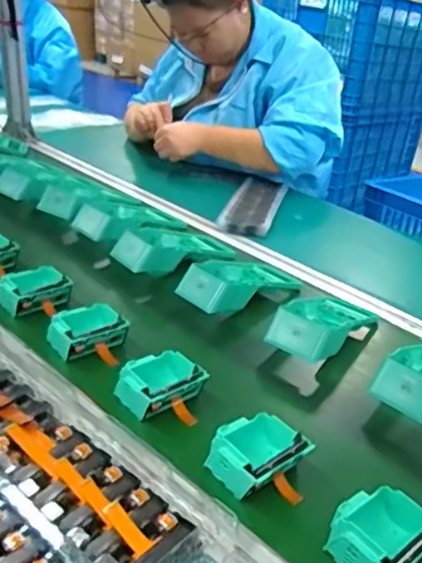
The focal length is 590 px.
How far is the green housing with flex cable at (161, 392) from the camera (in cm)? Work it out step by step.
Edges: (115, 385), (204, 385)
Real span: about 9.4 cm
Apparent span = 204 - 115 = 89 px
Depth = focal length * real span / apparent span = 590 * 9.4 / 89 = 62.3 cm
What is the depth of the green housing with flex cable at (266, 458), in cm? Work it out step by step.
Edges: (209, 448), (315, 448)
Real span: about 9.8 cm
Apparent span = 315 - 209 = 106 px
Depth = focal length * real span / apparent span = 590 * 9.8 / 106 = 54.5 cm
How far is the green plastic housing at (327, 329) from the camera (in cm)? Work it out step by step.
Edges: (268, 327), (375, 327)
Real span: about 14.1 cm
Apparent span = 375 - 268 = 107 px
Depth = focal length * real span / apparent span = 590 * 14.1 / 107 = 77.7 cm
